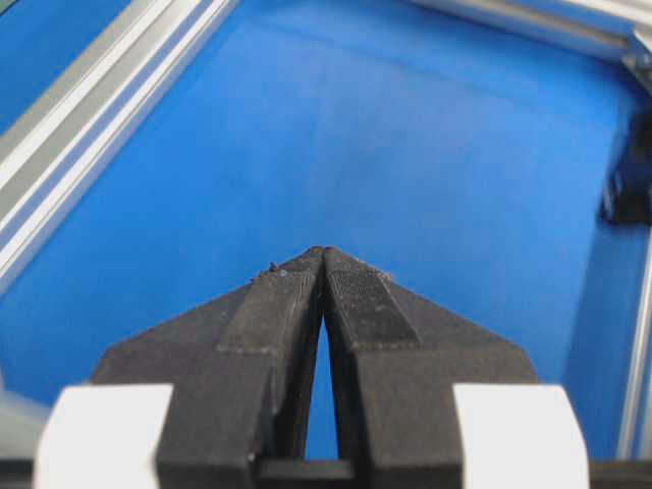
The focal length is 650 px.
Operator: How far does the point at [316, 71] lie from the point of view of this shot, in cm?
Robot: 33.5 cm
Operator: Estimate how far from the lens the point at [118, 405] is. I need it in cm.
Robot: 6.7 cm
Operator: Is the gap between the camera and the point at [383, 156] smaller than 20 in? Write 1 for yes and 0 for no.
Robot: 1
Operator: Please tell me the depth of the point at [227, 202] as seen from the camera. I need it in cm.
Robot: 28.4 cm
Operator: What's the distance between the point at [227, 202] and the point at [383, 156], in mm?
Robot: 77 mm
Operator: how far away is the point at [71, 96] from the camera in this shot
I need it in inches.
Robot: 11.2 in
